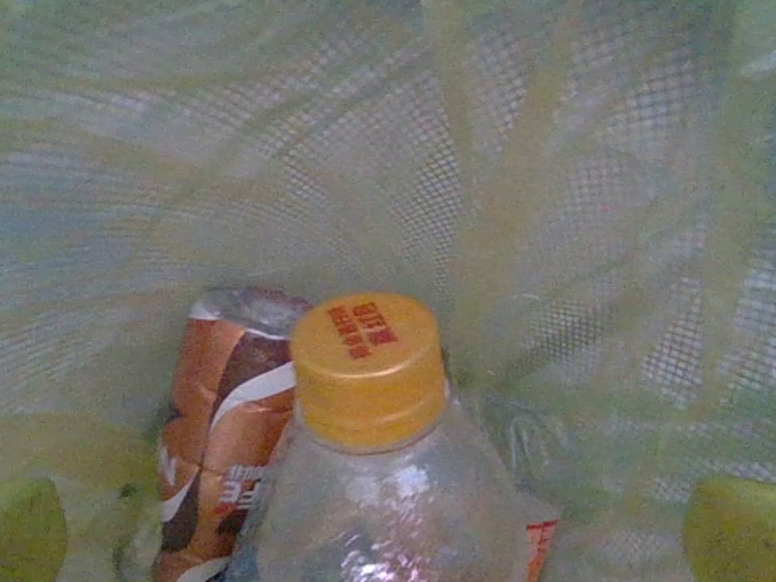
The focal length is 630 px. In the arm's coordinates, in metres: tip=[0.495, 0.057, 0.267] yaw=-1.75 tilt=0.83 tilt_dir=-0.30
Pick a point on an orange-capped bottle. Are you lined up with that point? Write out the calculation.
Orange-capped bottle: pixel (369, 526)
Spot straight below the gripper: (340, 512)
Offset right in the image ~ 0.007 m
Offset up in the image ~ -0.003 m
Image right, in the arm's axes = (cos(yaw), sin(yaw)) = (cos(-1.75), sin(-1.75)) = (-0.178, -0.984)
Image up, in the arm's axes = (-sin(yaw), cos(yaw)) = (0.984, -0.178)
Move = offset right * image right + offset up * image up = 0.007 * (-0.178, -0.984) + (-0.003) * (0.984, -0.178) = (-0.004, -0.006) m
New position = tip + move = (0.495, 0.057) + (-0.004, -0.006) = (0.491, 0.051) m
Distance to move = sqrt((-0.004)**2 + (-0.006)**2) = 0.007 m
Lined up (within 0.02 m)? 0.007 < 0.02, so yes
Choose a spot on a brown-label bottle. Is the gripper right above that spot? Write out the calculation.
Brown-label bottle: pixel (225, 424)
Spot straight below the gripper: (340, 512)
Offset right in the image ~ -0.037 m
Offset up in the image ~ 0.033 m
Image right, in the arm's axes = (cos(yaw), sin(yaw)) = (cos(-1.75), sin(-1.75)) = (-0.178, -0.984)
Image up, in the arm's axes = (-sin(yaw), cos(yaw)) = (0.984, -0.178)
Move = offset right * image right + offset up * image up = -0.037 * (-0.178, -0.984) + 0.033 * (0.984, -0.178) = (0.039, 0.031) m
New position = tip + move = (0.495, 0.057) + (0.039, 0.031) = (0.534, 0.088) m
Distance to move = sqrt(0.039**2 + 0.031**2) = 0.050 m
Lined up (within 0.02 m)? 0.050 >= 0.02, so no
